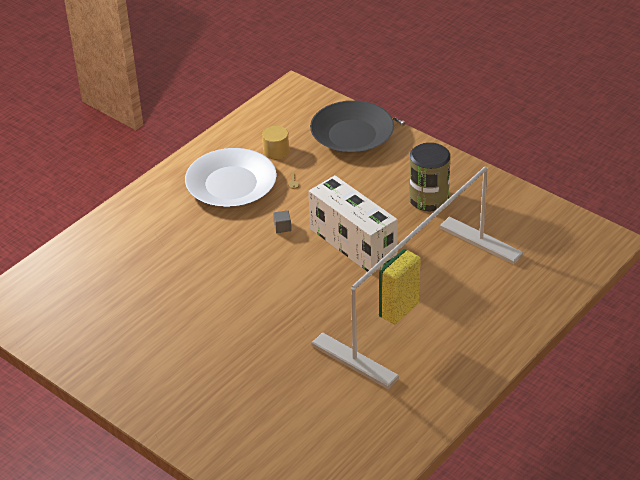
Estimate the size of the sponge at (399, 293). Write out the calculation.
Real size ≈ 11.5 cm
Edge pixels: (399, 252), (399, 320)
Apparent size = 320 − 252 = 68 px
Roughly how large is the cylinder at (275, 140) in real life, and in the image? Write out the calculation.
Real size ≈ 6.2 cm
Edge pixels: (275, 126), (275, 158)
Apparent size = 158 − 126 = 32 px
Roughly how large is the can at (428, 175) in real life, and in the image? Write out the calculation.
Real size ≈ 12.5 cm
Edge pixels: (427, 210), (430, 142)
Apparent size = √((430 − 427)² + (210 − 142)²) = 68 px
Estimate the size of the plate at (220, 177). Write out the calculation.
Real size ≈ 17.1 cm
Edge pixels: (185, 177), (275, 177)
Apparent size = 275 − 185 = 90 px
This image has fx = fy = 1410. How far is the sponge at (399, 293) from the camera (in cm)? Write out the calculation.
Depth = focal length × real size ÷ apparent size = 1410 × 11.5 ÷ 68 = 238.5 cm
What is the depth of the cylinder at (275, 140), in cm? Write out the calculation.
Depth = focal length × real size ÷ apparent size = 1410 × 6.2 ÷ 32 = 273.2 cm
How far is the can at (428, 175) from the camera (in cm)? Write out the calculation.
Depth = focal length × real size ÷ apparent size = 1410 × 12.5 ÷ 68 = 259.2 cm
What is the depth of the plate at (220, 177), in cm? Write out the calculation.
Depth = focal length × real size ÷ apparent size = 1410 × 17.1 ÷ 90 = 267.9 cm
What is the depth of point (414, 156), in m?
2.561
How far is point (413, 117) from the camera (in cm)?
408.3
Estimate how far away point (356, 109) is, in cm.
282.8
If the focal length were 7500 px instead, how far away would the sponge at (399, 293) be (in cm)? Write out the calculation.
Depth = focal length × real size ÷ apparent size = 7500 × 11.5 ÷ 68 = 1268.4 cm
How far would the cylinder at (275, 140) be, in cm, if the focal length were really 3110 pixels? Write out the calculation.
Depth = focal length × real size ÷ apparent size = 3110 × 6.2 ÷ 32 = 602.6 cm
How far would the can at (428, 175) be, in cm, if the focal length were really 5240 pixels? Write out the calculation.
Depth = focal length × real size ÷ apparent size = 5240 × 12.5 ÷ 68 = 963.2 cm
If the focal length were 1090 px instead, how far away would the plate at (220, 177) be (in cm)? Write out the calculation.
Depth = focal length × real size ÷ apparent size = 1090 × 17.1 ÷ 90 = 207.1 cm
